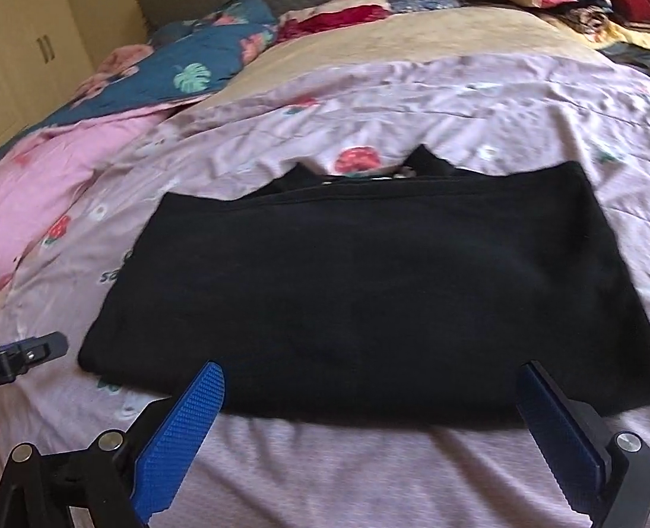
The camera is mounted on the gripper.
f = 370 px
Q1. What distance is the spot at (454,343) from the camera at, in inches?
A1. 7 inches

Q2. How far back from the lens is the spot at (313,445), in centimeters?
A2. 19 centimeters

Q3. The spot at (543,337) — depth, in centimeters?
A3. 17 centimeters

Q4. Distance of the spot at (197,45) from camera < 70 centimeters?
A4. no

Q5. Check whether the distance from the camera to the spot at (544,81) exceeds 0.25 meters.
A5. yes

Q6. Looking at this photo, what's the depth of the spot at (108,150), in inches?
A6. 30 inches

